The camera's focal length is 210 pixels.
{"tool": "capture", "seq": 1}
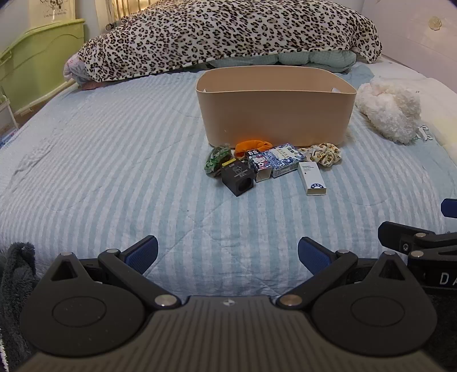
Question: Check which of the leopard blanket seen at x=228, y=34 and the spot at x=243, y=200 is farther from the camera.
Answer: leopard blanket seen at x=228, y=34

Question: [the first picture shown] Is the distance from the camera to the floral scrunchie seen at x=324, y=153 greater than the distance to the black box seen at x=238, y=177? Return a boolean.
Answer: true

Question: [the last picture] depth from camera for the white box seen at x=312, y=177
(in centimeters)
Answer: 30.1

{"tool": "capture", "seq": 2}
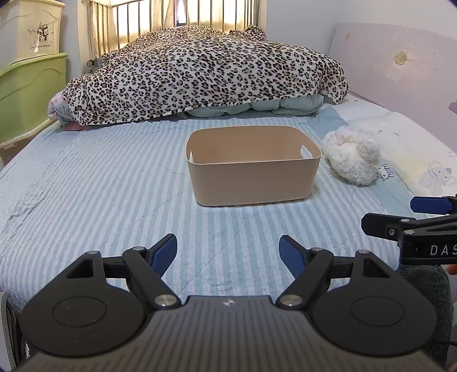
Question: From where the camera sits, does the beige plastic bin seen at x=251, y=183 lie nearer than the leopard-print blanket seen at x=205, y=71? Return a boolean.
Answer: true

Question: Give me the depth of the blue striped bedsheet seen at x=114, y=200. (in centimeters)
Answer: 46.7

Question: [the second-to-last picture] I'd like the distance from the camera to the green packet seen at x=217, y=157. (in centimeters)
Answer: 31.6

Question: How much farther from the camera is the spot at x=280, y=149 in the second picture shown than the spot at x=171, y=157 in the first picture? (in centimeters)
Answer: 22.1

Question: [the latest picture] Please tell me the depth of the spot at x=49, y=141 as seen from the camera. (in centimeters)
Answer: 76.6

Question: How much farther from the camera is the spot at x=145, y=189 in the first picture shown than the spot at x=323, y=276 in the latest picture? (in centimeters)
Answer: 24.9

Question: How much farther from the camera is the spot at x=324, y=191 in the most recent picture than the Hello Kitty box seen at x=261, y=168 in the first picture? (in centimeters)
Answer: 19.3

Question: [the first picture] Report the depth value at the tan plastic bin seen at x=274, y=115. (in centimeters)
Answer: 32.5

